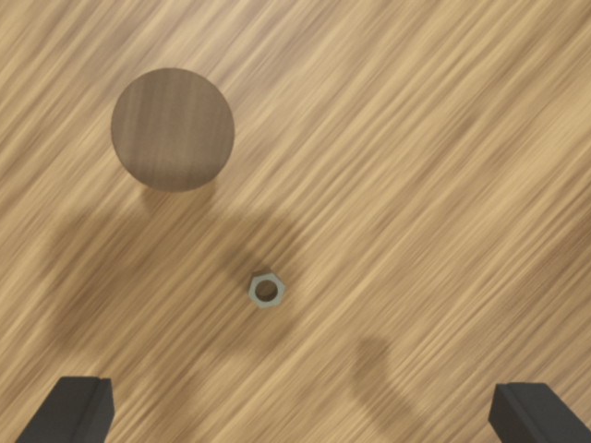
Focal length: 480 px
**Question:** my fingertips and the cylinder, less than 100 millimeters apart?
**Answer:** yes

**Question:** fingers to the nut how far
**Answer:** 87 millimeters

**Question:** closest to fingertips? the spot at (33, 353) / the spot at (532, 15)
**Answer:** the spot at (33, 353)

